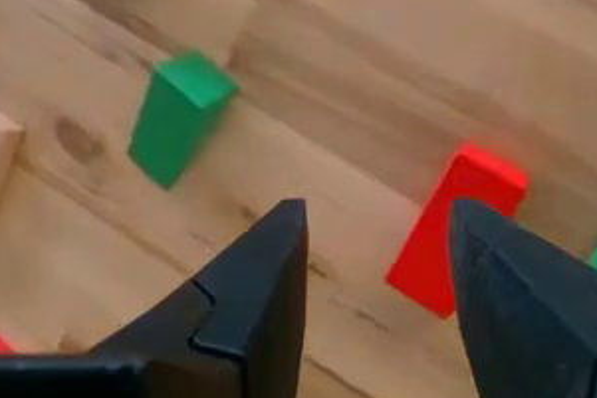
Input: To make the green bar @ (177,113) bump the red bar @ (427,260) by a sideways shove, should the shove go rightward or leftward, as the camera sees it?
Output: Rightward.
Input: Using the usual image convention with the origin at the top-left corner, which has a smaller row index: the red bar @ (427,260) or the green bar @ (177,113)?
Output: The green bar.
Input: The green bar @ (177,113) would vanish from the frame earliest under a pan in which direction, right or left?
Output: Right.
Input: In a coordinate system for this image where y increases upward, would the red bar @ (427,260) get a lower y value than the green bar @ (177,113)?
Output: Yes.
